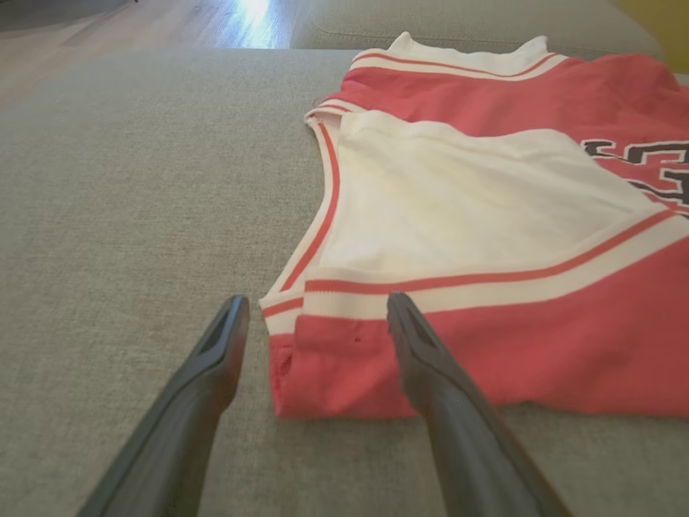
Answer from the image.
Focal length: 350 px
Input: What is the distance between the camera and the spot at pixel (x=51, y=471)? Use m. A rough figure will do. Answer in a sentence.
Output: The camera is 0.10 m from the spot at pixel (x=51, y=471).
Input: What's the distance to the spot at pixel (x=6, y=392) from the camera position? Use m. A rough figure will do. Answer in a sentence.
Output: The camera is 0.11 m from the spot at pixel (x=6, y=392).
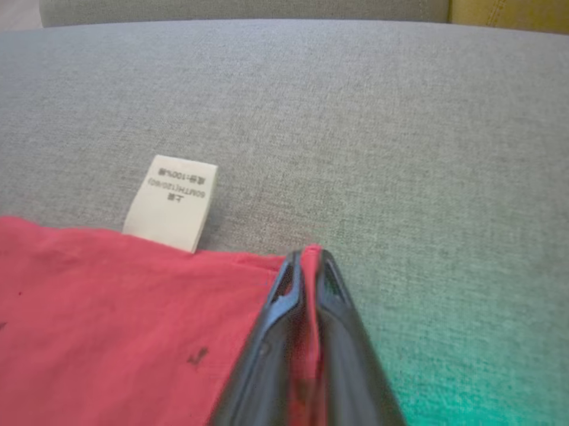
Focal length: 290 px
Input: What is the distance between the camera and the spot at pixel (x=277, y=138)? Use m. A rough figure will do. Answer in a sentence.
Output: The camera is 0.13 m from the spot at pixel (x=277, y=138).
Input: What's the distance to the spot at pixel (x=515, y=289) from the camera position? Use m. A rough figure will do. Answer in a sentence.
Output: The camera is 0.08 m from the spot at pixel (x=515, y=289).
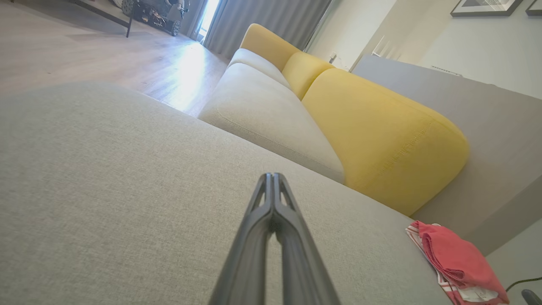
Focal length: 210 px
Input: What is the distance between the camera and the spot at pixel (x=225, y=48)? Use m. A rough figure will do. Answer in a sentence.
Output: The camera is 3.33 m from the spot at pixel (x=225, y=48).
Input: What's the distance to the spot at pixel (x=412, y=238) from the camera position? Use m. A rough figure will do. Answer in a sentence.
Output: The camera is 0.48 m from the spot at pixel (x=412, y=238).
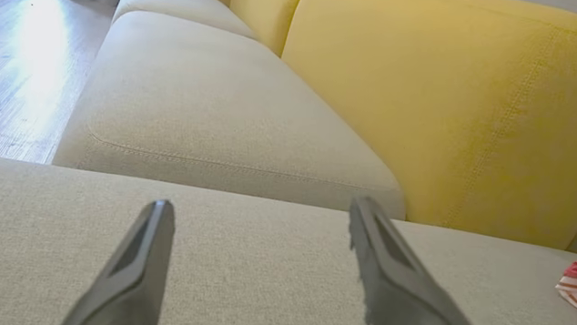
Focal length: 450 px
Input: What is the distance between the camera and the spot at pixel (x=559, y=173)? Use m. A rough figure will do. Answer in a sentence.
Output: The camera is 0.75 m from the spot at pixel (x=559, y=173).
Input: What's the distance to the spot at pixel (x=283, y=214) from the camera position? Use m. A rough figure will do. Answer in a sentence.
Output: The camera is 0.47 m from the spot at pixel (x=283, y=214).
